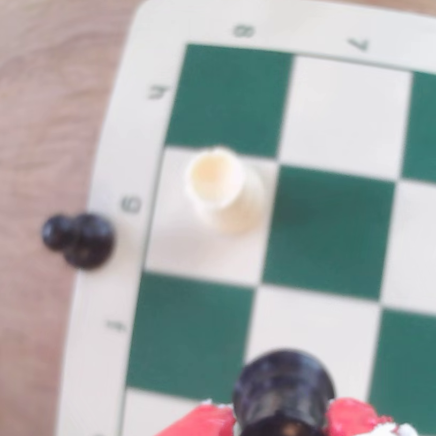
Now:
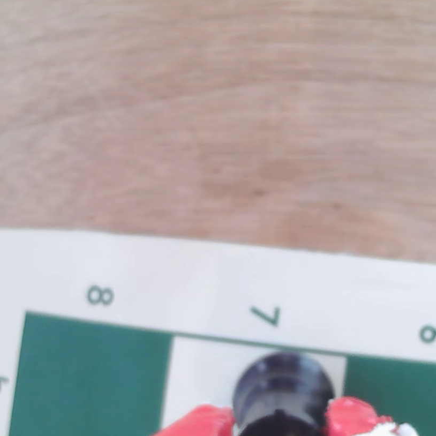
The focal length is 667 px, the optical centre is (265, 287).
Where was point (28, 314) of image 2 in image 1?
[188, 45]
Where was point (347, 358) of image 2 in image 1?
[411, 74]
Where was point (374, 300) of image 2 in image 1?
[428, 40]
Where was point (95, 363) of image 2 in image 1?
[240, 72]
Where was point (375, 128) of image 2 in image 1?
out of view
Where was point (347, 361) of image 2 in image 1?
[413, 74]
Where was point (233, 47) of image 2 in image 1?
out of view
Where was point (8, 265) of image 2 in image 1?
[172, 16]
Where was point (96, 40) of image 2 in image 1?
out of view
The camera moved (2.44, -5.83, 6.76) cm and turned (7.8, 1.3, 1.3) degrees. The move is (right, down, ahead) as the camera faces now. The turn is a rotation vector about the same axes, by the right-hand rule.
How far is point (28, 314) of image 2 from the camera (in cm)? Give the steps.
Same point in image 1: (188, 45)
Lens distortion: too large to triangulate
Depth ≈ 14.9 cm
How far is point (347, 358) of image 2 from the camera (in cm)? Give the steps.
Same point in image 1: (411, 74)
Lens distortion: too large to triangulate
Depth ≈ 14.2 cm
